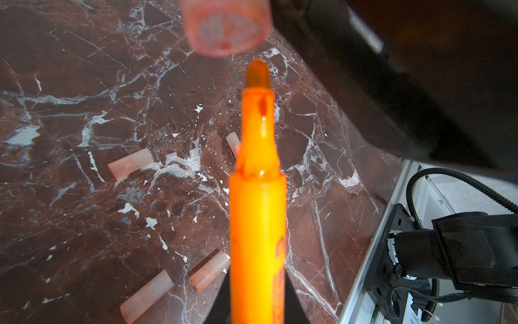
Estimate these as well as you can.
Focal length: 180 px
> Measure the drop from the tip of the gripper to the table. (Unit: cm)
about 11.3 cm
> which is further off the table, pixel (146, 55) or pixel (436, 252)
pixel (436, 252)
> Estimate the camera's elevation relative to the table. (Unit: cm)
about 20.8 cm
